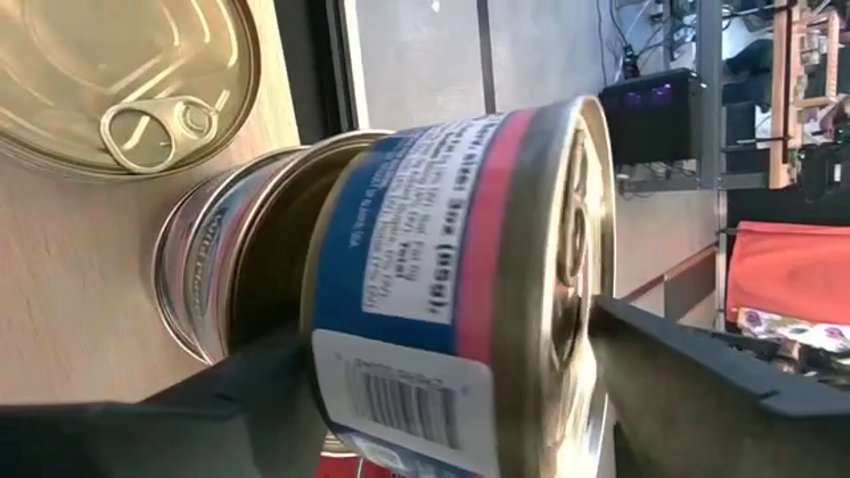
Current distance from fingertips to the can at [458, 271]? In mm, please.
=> 44 mm away.
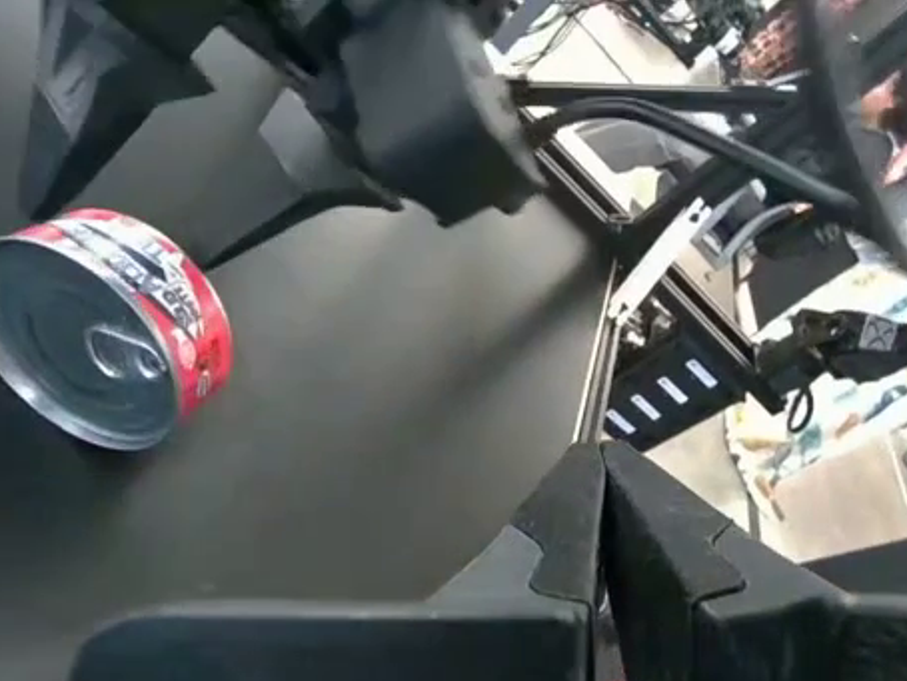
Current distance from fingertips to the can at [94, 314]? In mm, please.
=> 217 mm away.
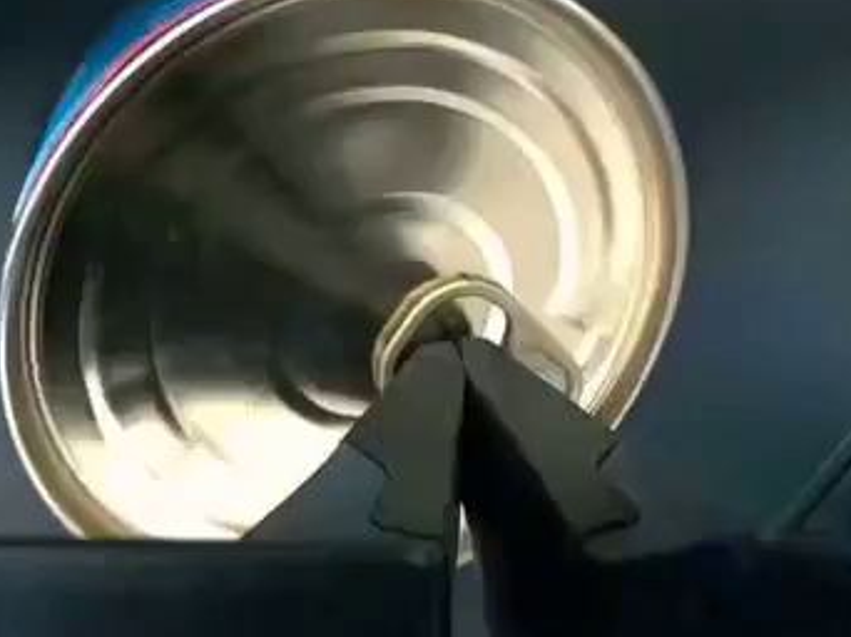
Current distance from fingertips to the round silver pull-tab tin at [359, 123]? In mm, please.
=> 40 mm away.
